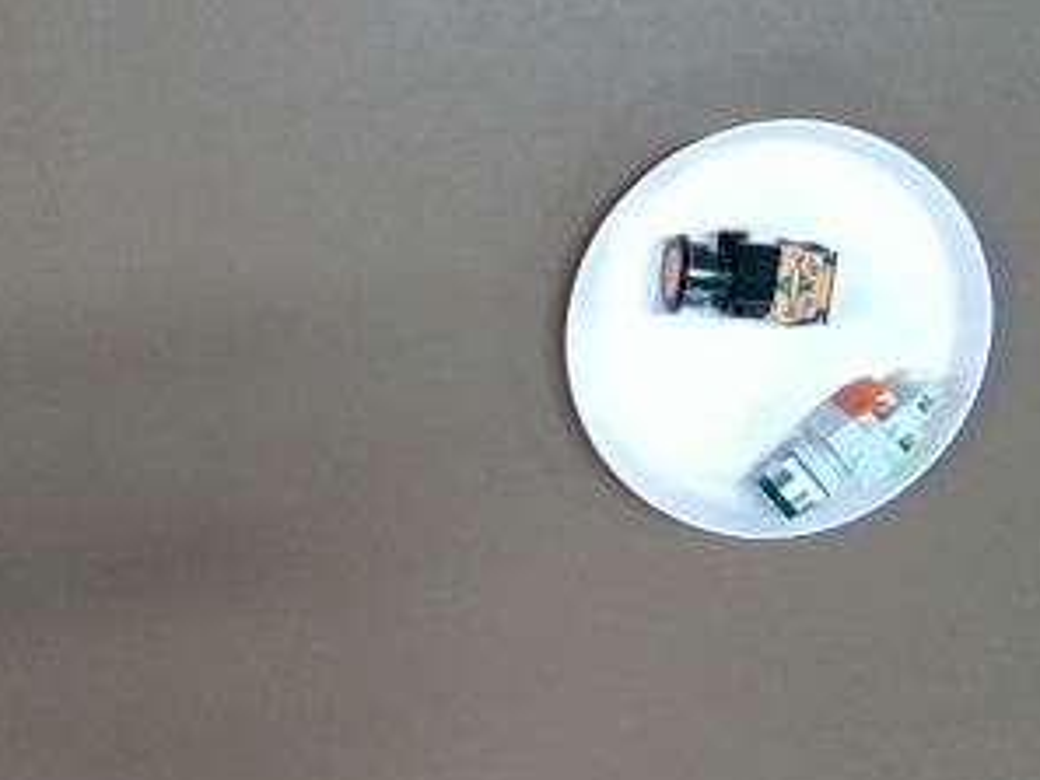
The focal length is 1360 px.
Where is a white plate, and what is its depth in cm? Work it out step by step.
Position in the image: (688, 396)
Edge pixels: (626, 482), (933, 176)
Size in pixels = sqrt((933 - 626)^2 + (482 - 176)^2) = 433 px
True size: about 18.4 cm
Distance = focal length * true size / size in pixels = 1360 * 18.4 / 433 = 57.8 cm
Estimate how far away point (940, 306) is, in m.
0.595
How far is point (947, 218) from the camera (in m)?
0.579
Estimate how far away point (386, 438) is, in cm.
62.6
